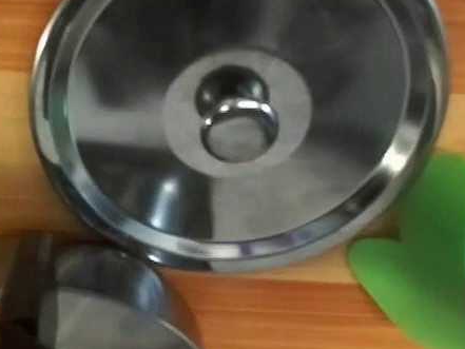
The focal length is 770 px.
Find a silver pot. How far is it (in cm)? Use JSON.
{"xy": [124, 330], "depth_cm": 19.6}
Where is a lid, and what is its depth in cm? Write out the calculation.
Position in the image: (237, 88)
Endpoints: (31, 86), (447, 86)
Span in the image = 447 - 31 = 416 px
Real span: about 9.8 cm
Distance from the camera = focal length * real span / span in the image = 770 * 9.8 / 416 = 18.1 cm
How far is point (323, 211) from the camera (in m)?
0.20
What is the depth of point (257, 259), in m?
0.21
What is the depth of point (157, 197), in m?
0.20
